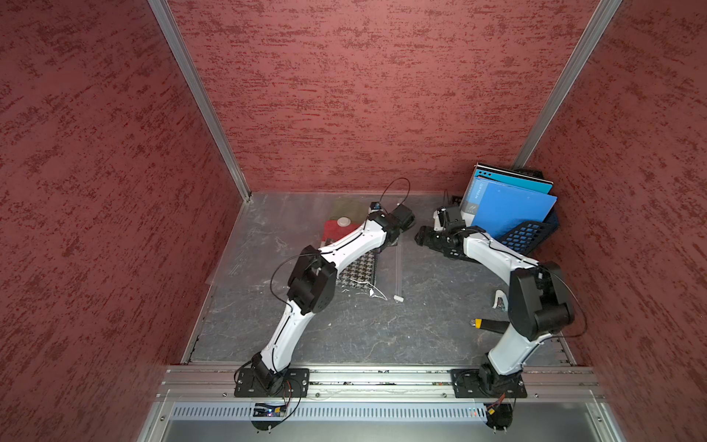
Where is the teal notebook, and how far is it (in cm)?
(491, 173), 87.5 cm
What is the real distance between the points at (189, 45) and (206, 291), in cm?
80.1
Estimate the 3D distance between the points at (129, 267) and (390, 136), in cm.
88.5
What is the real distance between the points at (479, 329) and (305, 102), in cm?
95.0
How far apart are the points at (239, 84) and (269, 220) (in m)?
0.523
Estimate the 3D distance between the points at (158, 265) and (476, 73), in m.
1.104
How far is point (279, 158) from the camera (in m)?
1.116
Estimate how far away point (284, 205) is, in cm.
119.1
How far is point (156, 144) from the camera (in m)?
0.729
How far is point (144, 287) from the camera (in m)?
0.686
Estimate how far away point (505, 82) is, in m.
0.876
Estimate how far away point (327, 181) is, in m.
1.217
